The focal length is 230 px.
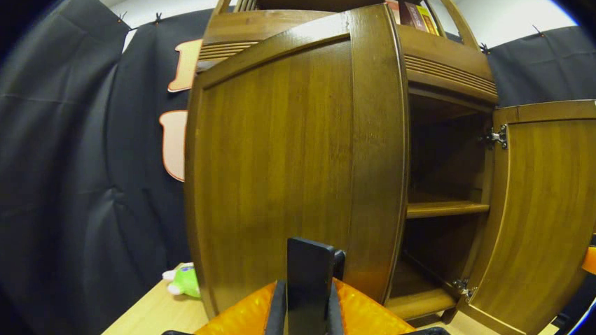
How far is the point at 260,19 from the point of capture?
29.5cm

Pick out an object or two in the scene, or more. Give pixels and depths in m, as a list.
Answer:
- green toy [184, 281]: 0.462 m

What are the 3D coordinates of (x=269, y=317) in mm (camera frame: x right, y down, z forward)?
(-14, 82, 85)

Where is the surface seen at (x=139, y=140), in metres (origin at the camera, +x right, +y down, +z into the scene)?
(-0.654, -0.138, 0.751)

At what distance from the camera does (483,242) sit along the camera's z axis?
32.0 cm

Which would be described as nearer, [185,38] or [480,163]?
[480,163]

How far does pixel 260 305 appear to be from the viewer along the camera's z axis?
96mm

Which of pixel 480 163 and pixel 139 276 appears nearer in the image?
pixel 480 163

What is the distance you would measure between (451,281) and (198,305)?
0.647m

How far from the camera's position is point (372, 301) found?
0.096 meters

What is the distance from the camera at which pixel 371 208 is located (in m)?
0.136

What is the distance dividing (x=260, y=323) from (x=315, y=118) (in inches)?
6.15

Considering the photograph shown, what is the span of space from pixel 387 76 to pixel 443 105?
32.2 cm

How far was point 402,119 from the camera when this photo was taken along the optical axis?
123 millimetres

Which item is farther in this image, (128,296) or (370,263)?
(128,296)

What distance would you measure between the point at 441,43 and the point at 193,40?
0.937 metres

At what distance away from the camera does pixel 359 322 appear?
7.7 cm

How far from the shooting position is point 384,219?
0.129m
